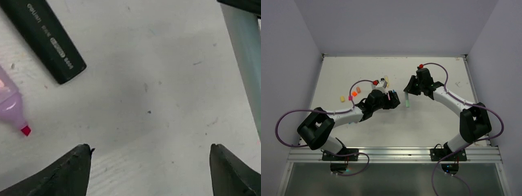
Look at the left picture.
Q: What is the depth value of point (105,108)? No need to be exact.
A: 0.24 metres
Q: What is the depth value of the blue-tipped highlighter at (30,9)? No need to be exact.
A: 0.20 metres
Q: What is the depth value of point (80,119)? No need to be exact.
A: 0.23 metres
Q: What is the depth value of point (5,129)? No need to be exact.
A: 0.21 metres
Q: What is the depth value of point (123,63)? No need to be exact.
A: 0.25 metres
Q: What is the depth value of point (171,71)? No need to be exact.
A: 0.28 metres
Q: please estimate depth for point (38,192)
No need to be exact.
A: 0.09 metres
